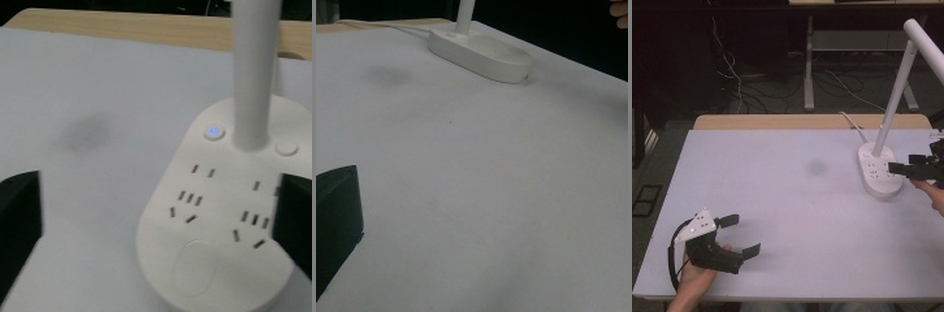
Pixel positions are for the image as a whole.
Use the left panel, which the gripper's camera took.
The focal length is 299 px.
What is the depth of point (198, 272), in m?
0.17
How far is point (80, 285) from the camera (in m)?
0.23
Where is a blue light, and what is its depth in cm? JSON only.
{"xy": [213, 129], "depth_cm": 22.9}
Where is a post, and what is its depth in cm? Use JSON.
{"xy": [252, 68], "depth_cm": 16.0}
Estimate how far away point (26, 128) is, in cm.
35.3
